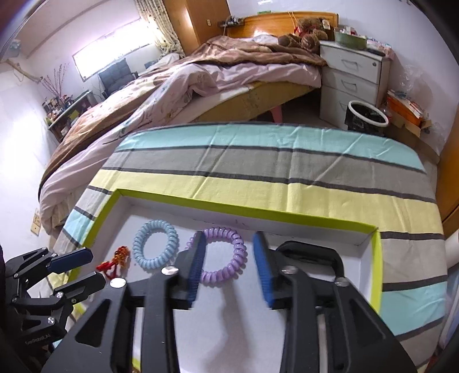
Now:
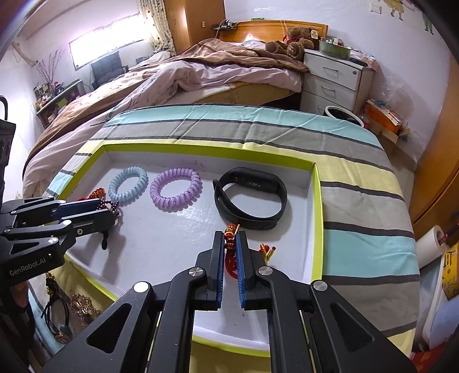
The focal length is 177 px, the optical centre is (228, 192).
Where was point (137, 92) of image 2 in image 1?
[149, 103]
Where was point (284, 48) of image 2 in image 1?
[297, 41]
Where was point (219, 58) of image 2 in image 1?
[232, 57]
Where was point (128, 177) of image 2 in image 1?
[153, 232]
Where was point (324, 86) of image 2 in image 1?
[344, 80]
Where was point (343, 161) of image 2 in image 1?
[394, 200]
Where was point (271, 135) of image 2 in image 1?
[317, 169]
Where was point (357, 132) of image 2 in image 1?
[402, 153]
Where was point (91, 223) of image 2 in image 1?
moved
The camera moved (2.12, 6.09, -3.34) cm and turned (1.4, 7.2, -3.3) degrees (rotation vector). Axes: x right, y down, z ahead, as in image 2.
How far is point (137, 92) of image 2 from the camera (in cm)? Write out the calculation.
Same point in image 1: (149, 103)
Lens distortion: too large to triangulate
Depth ≈ 54.7 cm
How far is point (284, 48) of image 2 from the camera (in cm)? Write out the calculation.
Same point in image 1: (297, 41)
Lens distortion: too large to triangulate
Depth ≈ 88.9 cm
